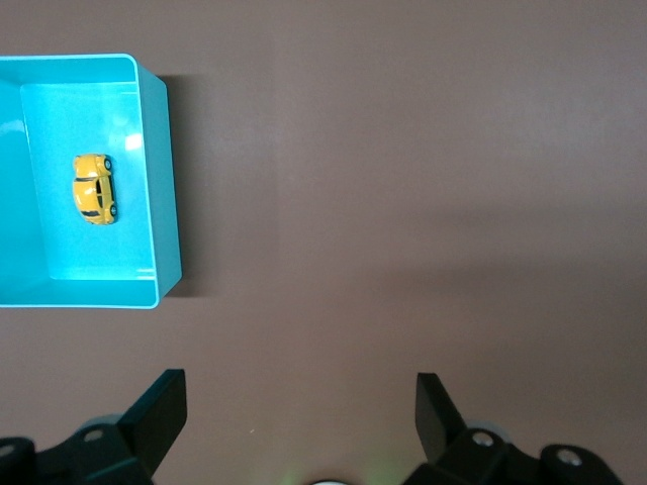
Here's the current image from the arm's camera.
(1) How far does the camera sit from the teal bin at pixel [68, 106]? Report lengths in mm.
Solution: About 575 mm.
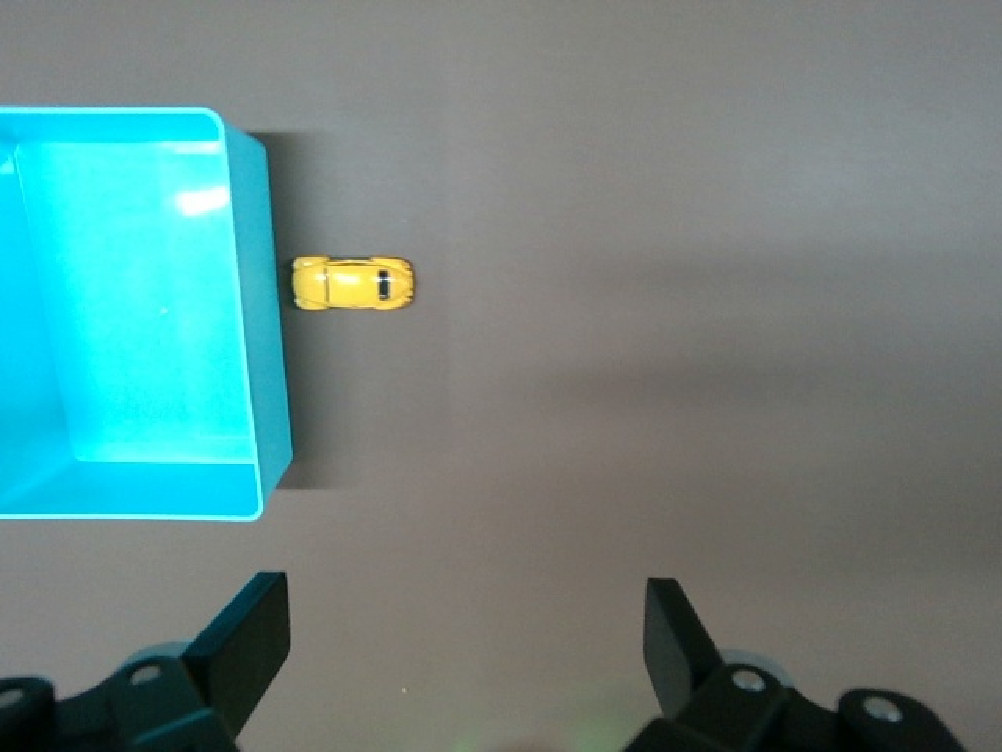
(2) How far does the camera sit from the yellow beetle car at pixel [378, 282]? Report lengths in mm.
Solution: About 526 mm.
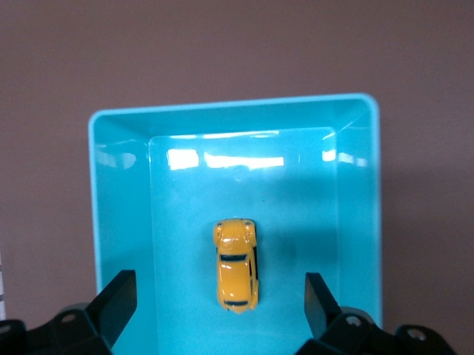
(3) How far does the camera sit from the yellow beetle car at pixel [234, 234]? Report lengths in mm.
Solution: About 319 mm.
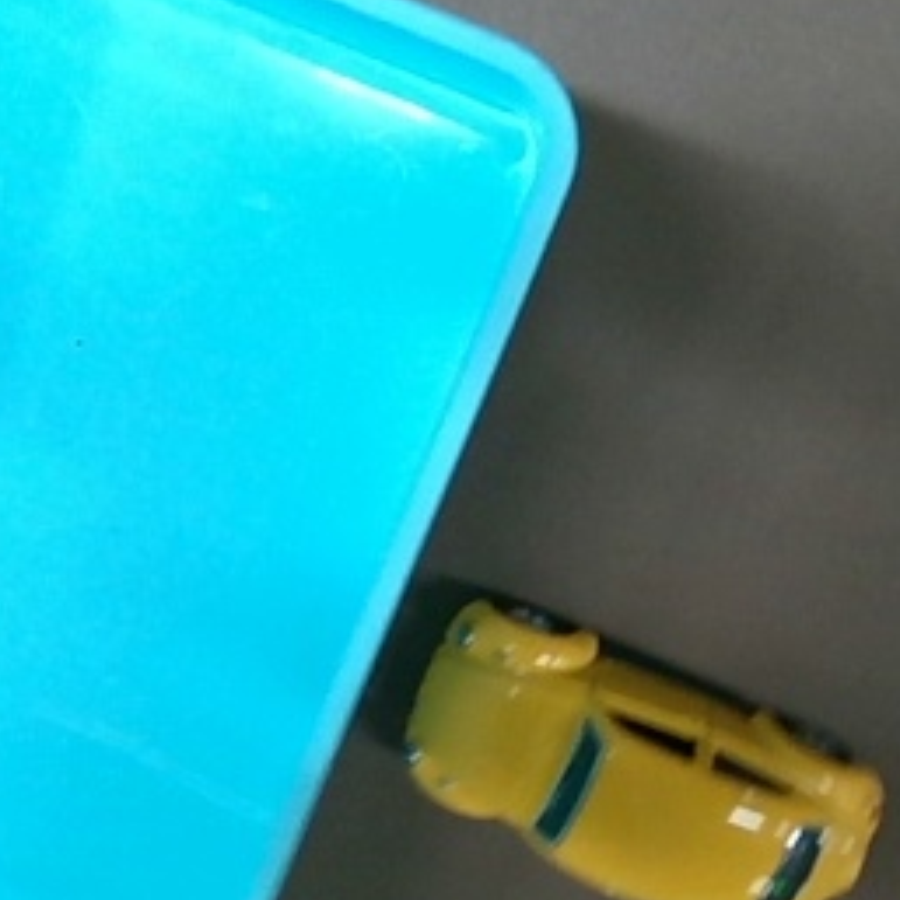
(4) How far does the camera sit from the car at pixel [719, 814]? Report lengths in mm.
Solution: About 284 mm.
